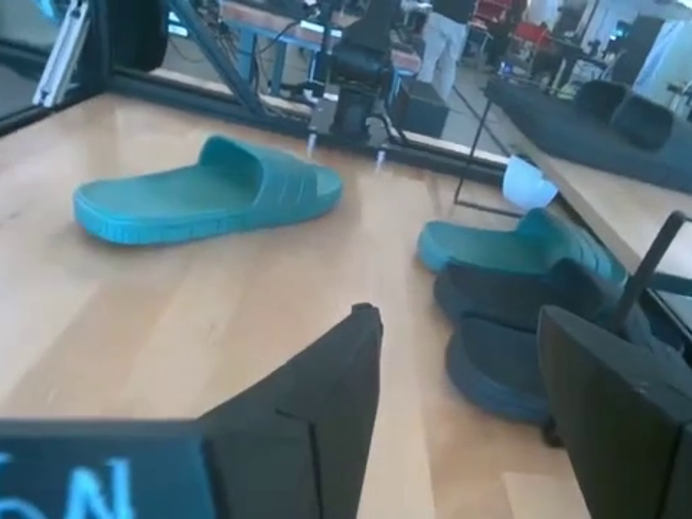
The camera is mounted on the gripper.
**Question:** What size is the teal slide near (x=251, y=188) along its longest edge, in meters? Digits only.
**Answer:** 0.249

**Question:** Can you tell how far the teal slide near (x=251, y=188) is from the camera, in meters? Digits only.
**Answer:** 0.460

